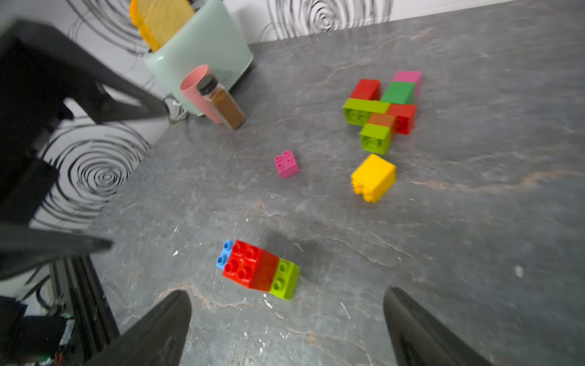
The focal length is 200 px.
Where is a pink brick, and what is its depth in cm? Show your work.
Pixel: (286, 163)
Edges: (281, 154), (291, 175)
Span in pixels = √((291 - 281)² + (175 - 154)²) = 23 px
Actual span ≈ 3.7 cm
Distance from the camera = focal length × actual span / span in pixels = 200 × 3.7 / 23 = 32.2 cm
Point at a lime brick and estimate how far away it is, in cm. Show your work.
Pixel: (285, 278)
Edges: (273, 276), (296, 283)
Span in pixels = √((296 - 273)² + (283 - 276)²) = 24 px
Actual span ≈ 2.5 cm
Distance from the camera = focal length × actual span / span in pixels = 200 × 2.5 / 24 = 20.8 cm
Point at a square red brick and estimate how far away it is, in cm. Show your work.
Pixel: (242, 262)
Edges: (229, 258), (273, 275)
Span in pixels = √((273 - 229)² + (275 - 258)²) = 47 px
Actual span ≈ 4.5 cm
Distance from the camera = focal length × actual span / span in pixels = 200 × 4.5 / 47 = 19.1 cm
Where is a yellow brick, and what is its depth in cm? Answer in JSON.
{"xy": [372, 178], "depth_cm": 23.8}
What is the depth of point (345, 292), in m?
0.22
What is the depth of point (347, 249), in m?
0.24
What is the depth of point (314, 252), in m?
0.26
